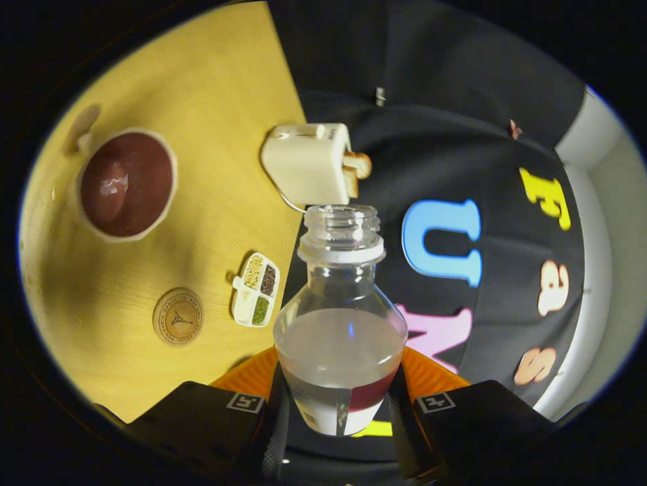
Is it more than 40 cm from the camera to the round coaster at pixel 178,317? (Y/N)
N
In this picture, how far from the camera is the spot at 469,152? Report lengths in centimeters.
75.1
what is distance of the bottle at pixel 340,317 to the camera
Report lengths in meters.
0.084
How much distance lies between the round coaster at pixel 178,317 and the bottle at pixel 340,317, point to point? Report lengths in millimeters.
250
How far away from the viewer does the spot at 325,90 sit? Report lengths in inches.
34.1
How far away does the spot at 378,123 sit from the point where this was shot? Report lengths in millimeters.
864
